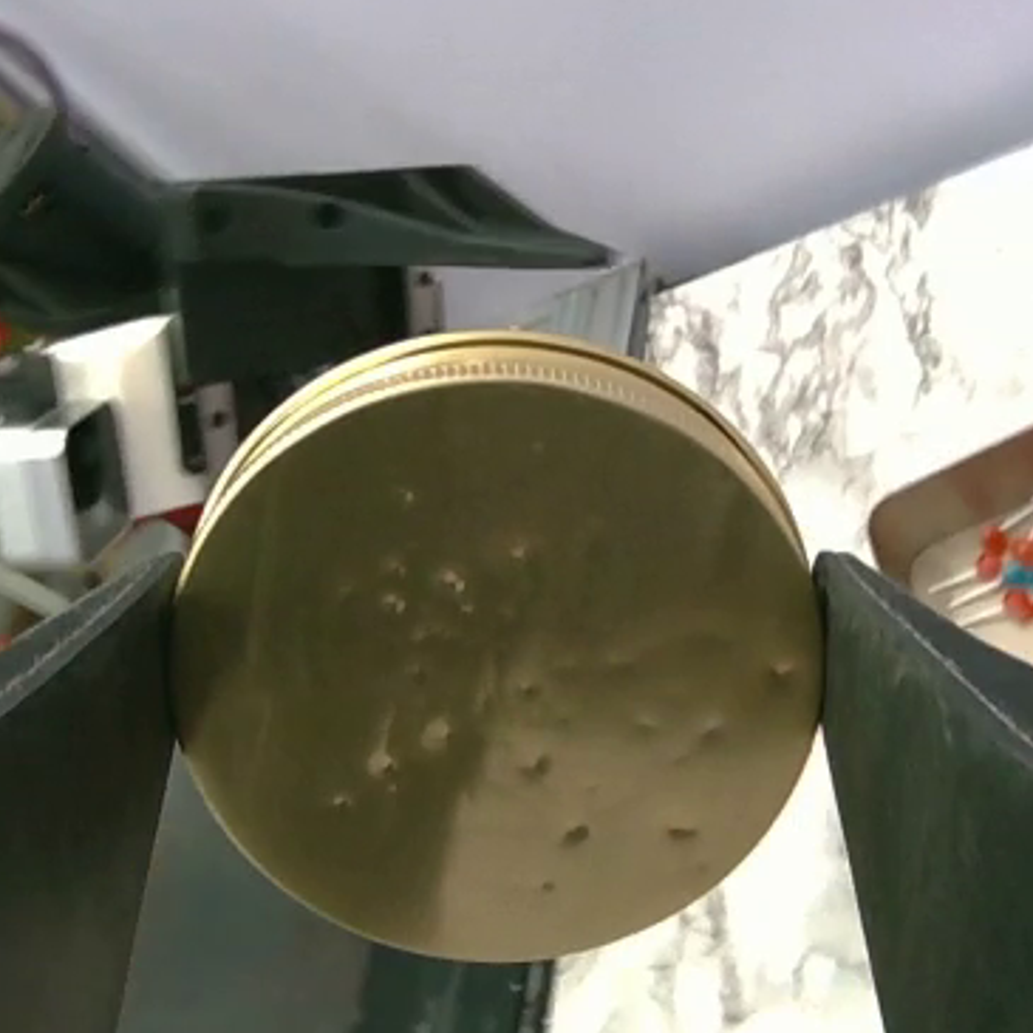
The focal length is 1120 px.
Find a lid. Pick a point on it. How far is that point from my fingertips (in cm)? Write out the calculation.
Where the fingertips would meet: at (505, 577), depth ~ 14.9 cm
Lid: at (496, 621), depth ~ 13.3 cm
Ahead = object depth - fingertip depth = 13.3 - 14.9 = -1.6 cm
Right of the fingertips ~ 0.0 cm
Down from the fingertips ~ 0.3 cm
Total distance = sqrt(ahead**2 + right**2 + down**2) = sqrt((-1.6)**2 + 0.0**2 + 0.3**2) = 1.6 cm
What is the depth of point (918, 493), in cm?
58.2
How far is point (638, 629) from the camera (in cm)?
13.4
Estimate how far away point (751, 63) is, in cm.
76.4
